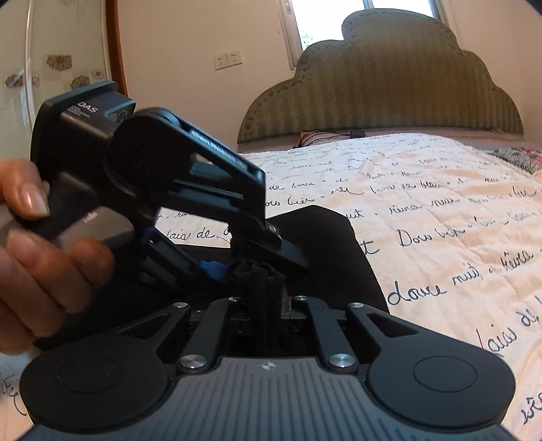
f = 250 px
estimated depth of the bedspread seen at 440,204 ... 25.6 cm.
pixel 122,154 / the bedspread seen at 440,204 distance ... 31.7 cm.
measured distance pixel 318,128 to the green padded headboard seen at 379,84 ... 46.9 cm.
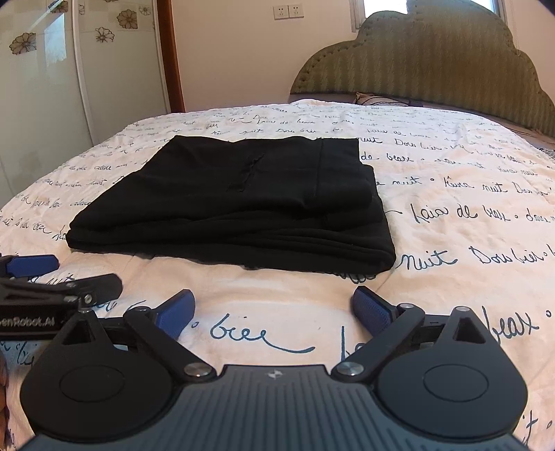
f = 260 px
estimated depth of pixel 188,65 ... 139.3 cm.
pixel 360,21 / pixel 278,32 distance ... 49.7 cm.
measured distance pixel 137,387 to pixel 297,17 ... 170.0 cm.
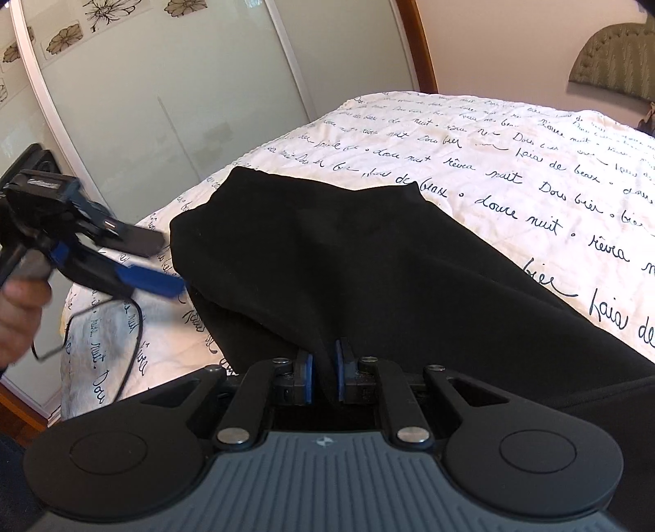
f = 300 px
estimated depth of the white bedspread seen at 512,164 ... 30.4 cm.
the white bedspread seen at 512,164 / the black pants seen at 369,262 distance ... 24.9 cm.
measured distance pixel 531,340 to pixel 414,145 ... 36.0 cm.
